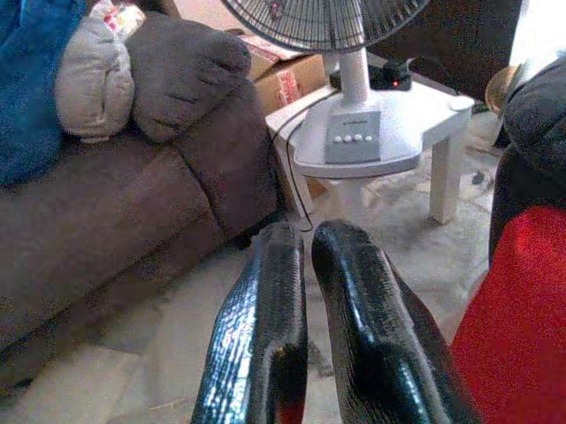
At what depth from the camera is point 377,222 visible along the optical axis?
3.341 ft

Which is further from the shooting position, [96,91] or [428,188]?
[428,188]

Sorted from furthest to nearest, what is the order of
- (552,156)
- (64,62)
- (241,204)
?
(241,204) → (64,62) → (552,156)

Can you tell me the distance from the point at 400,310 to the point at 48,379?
1174mm

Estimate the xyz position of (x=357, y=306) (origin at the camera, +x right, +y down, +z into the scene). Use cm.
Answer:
(1.3, 1.6, 6.2)

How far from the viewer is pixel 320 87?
0.978 meters

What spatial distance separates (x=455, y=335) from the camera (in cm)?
45.3

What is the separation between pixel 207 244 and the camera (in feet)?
3.150

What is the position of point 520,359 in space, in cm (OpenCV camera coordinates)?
(24.8, 15.6, 37.1)

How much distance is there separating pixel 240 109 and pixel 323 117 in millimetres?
199

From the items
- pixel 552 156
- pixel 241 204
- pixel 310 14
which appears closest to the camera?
pixel 552 156

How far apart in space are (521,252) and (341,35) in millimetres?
367

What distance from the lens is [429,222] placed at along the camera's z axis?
3.191 feet

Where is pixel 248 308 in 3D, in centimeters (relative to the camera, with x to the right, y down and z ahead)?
(-0.6, 1.7, 6.3)

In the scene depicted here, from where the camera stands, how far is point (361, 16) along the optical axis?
1.625ft

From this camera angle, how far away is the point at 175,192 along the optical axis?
2.662 feet

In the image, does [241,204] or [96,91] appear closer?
[96,91]

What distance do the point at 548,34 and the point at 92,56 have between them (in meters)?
1.202

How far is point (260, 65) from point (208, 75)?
0.237 meters

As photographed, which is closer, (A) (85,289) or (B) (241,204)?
(A) (85,289)

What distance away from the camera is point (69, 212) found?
0.731 meters

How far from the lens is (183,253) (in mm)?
935

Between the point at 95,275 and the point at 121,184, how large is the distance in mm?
220
